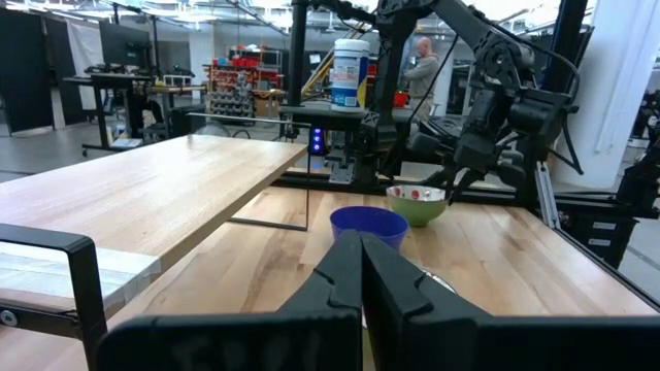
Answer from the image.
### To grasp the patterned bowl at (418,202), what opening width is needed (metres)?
approximately 0.100 metres

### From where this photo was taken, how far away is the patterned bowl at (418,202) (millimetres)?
approximately 596 millimetres

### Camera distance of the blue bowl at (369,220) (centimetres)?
approximately 55.9 centimetres

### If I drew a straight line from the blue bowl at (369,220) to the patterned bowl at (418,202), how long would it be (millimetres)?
approximately 101 millimetres

